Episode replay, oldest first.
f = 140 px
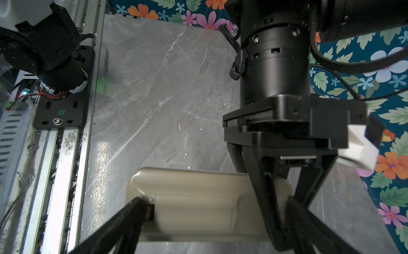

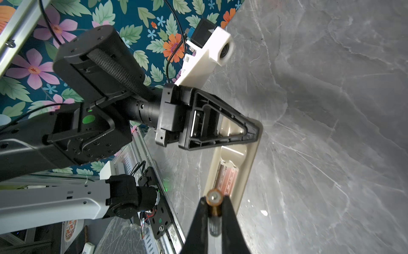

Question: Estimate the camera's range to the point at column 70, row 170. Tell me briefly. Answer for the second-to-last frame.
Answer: Maybe 249mm.

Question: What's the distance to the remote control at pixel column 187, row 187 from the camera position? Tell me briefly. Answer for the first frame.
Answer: Somewhere near 103mm.

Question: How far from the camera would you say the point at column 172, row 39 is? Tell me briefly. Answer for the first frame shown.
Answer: Around 453mm.

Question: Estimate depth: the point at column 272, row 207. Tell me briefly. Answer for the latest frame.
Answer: Roughly 288mm from the viewpoint.

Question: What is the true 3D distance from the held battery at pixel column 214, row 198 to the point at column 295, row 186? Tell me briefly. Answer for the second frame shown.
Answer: About 264mm.

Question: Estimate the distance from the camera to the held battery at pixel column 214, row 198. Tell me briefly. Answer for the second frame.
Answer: Approximately 84mm.

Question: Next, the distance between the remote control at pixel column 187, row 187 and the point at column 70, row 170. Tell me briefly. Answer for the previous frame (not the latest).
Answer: Around 276mm.

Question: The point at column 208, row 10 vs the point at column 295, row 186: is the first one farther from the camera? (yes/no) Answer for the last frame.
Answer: Yes.

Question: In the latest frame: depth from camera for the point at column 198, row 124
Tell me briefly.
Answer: Somewhere near 165mm.

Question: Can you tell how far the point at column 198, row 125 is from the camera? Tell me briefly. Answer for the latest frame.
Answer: Depth: 165mm.

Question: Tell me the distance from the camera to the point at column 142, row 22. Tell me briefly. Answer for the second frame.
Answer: Roughly 477mm from the viewpoint.

